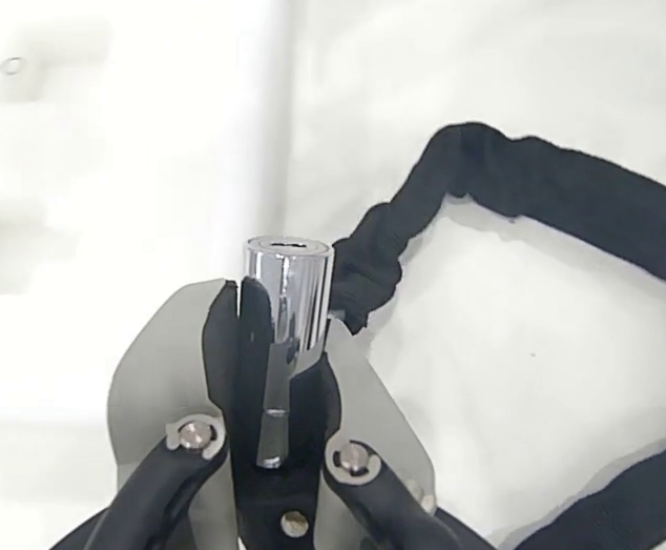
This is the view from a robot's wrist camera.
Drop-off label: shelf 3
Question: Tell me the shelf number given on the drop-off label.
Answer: Shelf 3

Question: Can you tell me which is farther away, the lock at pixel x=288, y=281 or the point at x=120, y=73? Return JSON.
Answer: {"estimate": "point at x=120, y=73"}

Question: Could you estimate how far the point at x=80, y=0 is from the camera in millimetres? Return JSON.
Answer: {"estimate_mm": 237}

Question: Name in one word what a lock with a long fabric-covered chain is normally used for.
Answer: Security

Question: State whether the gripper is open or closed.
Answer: Mostly closed, around the metal cylinder

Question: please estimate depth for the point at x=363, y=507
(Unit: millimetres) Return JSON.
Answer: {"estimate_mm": 75}

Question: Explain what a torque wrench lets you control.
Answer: It lets you control how tightly a bolt or nut is turned.

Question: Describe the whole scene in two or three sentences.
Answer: A gripper with grey and black jaws reaches in from the bottom of the view, with a shiny silver metal cylinder between its fingers. A black fabric-covered band runs from behind the cylinder off to the right. Everything sits against a bright white surface.

